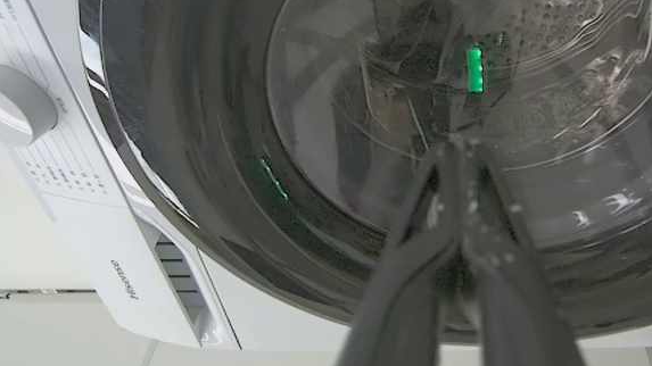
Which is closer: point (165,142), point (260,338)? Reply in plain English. Between point (165,142) and point (260,338), the lens is nearest to point (165,142).
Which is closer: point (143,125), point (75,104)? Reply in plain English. Between point (143,125) and point (75,104), the lens is nearest to point (143,125).
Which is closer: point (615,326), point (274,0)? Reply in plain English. Between point (615,326) and point (274,0), the lens is nearest to point (274,0).
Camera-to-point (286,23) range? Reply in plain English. From the viewpoint of this photo, point (286,23) is 31.1 centimeters away.
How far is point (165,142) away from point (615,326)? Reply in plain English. A straight line from point (165,142) to point (615,326) would be 35.8 centimeters long.
